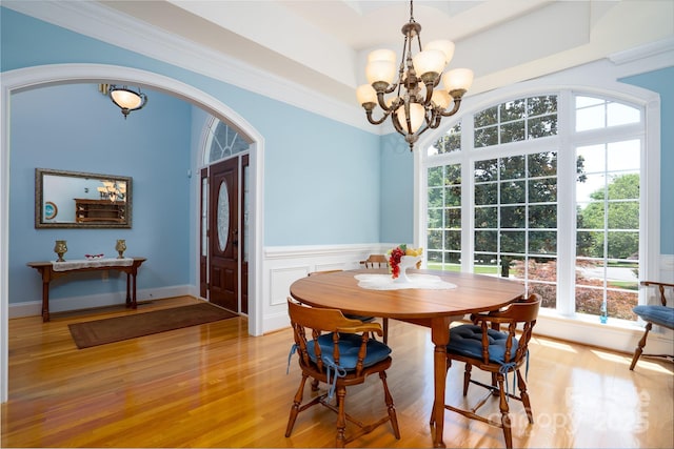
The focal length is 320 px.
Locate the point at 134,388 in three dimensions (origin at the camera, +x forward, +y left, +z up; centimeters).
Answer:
(242, 155, -125)

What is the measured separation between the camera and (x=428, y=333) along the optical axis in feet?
11.9

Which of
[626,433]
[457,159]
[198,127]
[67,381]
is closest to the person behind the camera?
[626,433]

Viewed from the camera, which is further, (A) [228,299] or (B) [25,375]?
(A) [228,299]

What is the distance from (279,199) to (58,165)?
346 cm

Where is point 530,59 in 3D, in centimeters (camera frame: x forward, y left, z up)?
(329, -201, 172)

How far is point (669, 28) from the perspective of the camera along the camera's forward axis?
2.78 metres

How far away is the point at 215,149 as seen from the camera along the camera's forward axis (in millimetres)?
5266

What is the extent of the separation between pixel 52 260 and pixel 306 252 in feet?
12.1

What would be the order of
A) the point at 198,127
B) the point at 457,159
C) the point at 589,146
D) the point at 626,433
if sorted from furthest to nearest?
1. the point at 198,127
2. the point at 457,159
3. the point at 589,146
4. the point at 626,433

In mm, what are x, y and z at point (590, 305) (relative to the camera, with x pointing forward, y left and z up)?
(3447, -2756, -882)

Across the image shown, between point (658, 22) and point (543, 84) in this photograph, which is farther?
point (543, 84)

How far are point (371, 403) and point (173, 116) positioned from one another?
5.75 metres

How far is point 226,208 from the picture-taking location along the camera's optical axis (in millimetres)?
4855

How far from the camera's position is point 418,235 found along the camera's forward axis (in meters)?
4.63

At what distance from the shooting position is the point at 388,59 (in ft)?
7.63

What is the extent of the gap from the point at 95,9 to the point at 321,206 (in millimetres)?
2877

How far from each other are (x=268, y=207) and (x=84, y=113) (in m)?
3.53

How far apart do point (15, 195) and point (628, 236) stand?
735 cm

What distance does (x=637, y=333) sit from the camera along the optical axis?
305cm

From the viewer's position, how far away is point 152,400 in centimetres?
226

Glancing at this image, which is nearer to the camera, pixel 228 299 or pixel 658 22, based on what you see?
pixel 658 22

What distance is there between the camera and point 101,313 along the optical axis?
14.7 ft
